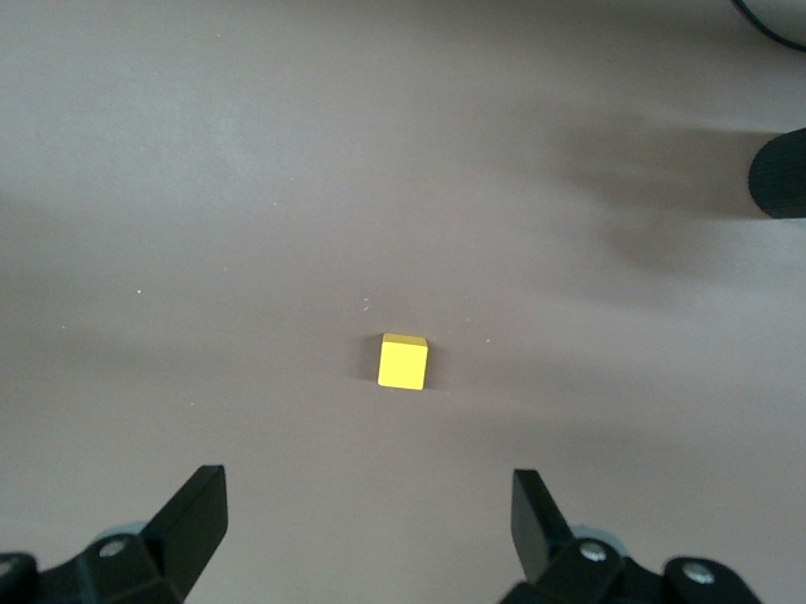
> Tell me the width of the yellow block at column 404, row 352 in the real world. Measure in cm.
4.9
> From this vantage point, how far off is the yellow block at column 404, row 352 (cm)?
52.7
